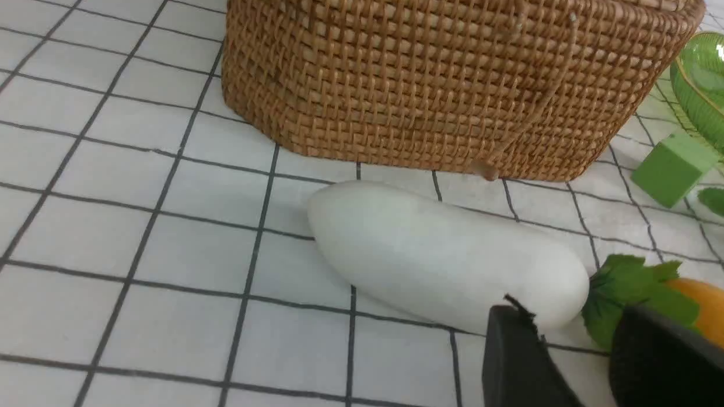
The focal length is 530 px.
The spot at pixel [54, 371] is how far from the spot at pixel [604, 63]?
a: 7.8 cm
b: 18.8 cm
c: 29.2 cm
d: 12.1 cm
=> c
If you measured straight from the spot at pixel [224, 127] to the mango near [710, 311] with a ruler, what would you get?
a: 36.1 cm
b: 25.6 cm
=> b
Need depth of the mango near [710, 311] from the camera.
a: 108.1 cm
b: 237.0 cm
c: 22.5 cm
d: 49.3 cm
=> c
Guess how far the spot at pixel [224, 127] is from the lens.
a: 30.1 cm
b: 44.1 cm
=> a
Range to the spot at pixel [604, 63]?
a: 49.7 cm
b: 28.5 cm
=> b
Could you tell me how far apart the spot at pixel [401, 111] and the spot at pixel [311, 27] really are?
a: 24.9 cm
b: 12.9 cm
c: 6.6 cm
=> c
